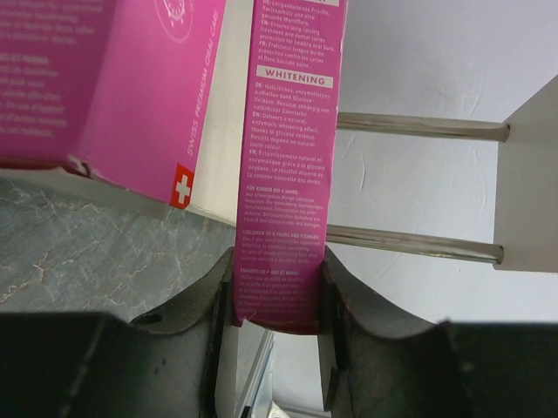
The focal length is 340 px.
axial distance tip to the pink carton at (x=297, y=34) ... 1.1 inches
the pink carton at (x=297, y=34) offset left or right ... right by 0.2 inches
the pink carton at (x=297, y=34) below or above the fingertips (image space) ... above
